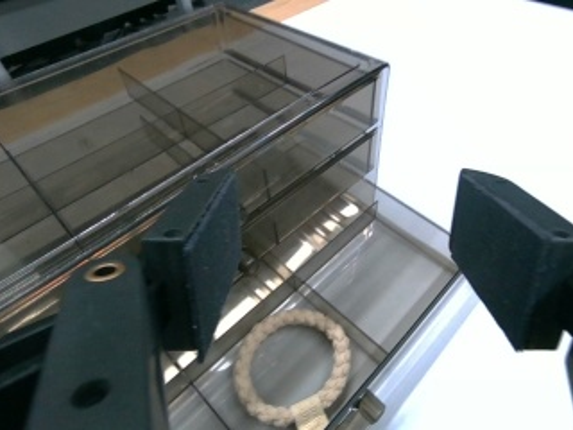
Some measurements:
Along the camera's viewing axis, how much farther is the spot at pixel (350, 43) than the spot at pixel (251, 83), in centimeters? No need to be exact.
Around 18 cm
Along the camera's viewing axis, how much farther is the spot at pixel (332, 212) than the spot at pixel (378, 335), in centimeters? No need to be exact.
Around 5 cm
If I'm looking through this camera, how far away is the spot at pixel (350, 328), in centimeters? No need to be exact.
Around 20 cm
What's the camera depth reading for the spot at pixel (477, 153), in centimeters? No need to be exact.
Around 29 cm
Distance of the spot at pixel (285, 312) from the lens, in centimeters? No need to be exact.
Around 21 cm
